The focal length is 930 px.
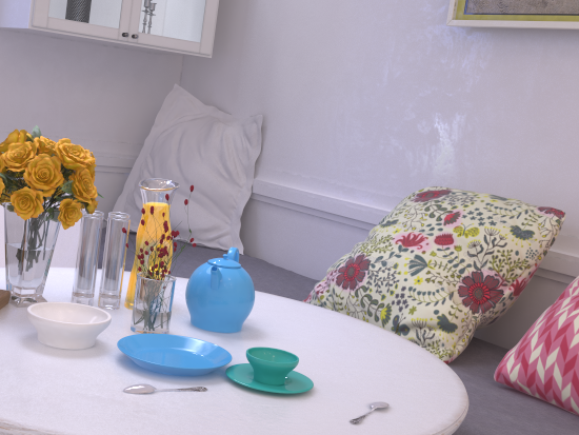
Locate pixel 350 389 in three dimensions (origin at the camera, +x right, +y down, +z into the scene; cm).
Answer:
(10, 29, 159)

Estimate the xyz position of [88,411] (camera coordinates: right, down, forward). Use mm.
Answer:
(-279, 270, 1288)

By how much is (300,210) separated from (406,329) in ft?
3.73

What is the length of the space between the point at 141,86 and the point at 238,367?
268 centimetres

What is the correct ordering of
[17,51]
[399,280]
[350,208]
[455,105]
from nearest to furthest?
[399,280]
[455,105]
[350,208]
[17,51]

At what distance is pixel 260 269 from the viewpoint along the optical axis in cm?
342

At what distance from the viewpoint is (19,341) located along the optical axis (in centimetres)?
156

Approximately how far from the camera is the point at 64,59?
150 inches

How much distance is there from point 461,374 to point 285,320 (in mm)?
577

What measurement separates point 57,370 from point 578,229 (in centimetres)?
172

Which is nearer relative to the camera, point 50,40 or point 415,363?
point 415,363

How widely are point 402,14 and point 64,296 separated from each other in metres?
1.76

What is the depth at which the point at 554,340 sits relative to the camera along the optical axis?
2186 millimetres

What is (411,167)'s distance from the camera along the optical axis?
3.16 m

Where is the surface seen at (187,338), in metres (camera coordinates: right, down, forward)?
(-0.18, 0.22, 1.67)

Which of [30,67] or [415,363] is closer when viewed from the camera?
[415,363]

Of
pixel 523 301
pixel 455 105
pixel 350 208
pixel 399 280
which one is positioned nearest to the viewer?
pixel 399 280

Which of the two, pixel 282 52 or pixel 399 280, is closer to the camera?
pixel 399 280

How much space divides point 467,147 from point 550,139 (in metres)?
0.29

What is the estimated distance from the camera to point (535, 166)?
9.20 feet

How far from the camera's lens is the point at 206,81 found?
404 centimetres

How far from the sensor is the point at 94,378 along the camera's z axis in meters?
1.43

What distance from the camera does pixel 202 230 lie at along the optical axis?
12.2 ft
